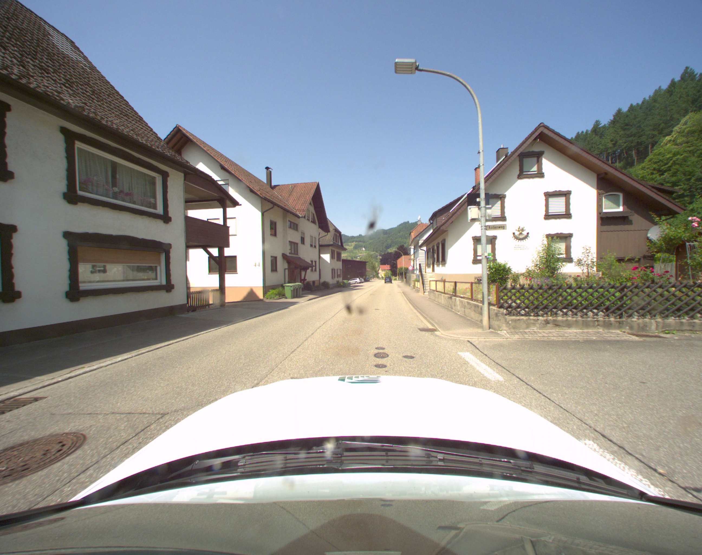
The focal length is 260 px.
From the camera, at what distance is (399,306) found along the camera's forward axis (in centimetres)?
1395

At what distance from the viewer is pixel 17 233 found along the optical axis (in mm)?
5936

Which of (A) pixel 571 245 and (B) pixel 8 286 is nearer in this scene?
(B) pixel 8 286

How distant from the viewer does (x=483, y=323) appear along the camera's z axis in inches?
281

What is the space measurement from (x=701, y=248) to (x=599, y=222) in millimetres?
8158

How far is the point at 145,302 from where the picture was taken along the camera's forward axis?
899 cm

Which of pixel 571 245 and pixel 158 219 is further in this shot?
pixel 571 245

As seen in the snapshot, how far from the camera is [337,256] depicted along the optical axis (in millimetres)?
43977

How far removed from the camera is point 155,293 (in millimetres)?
9378

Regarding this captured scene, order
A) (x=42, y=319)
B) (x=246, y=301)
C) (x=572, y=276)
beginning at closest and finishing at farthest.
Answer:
(x=42, y=319), (x=572, y=276), (x=246, y=301)

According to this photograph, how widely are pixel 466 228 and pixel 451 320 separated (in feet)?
29.3

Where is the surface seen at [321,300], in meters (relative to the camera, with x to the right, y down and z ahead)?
(-2.37, 1.72, 18.30)

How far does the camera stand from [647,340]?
5.19 metres

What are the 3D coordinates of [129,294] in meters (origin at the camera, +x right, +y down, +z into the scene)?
(-7.29, 0.60, 8.46)

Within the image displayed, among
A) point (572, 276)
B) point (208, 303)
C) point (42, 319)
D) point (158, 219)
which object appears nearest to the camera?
point (42, 319)

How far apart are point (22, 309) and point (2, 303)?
0.34 meters

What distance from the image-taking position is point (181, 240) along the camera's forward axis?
10.6 metres

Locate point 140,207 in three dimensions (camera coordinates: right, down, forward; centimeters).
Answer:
(-735, -228, 894)

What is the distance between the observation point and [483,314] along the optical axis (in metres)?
7.17

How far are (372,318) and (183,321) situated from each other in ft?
22.6

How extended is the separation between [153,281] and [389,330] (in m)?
8.59

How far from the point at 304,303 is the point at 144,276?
29.0 feet

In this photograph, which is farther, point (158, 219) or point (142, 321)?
point (158, 219)
